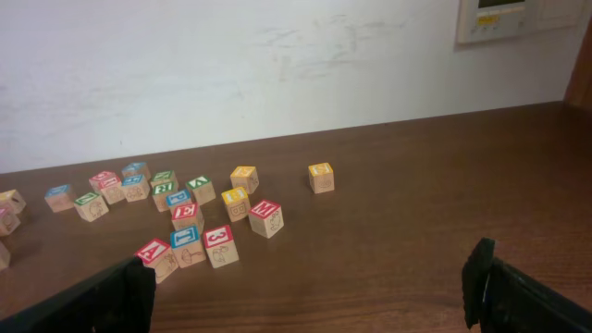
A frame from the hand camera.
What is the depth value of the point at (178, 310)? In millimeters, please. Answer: 291 mm
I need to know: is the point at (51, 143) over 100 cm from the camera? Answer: no
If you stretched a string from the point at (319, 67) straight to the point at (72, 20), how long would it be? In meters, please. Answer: 0.437 m
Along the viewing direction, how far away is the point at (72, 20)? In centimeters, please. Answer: 50.9 cm
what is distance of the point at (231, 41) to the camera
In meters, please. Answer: 0.538 m
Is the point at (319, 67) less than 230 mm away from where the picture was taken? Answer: no
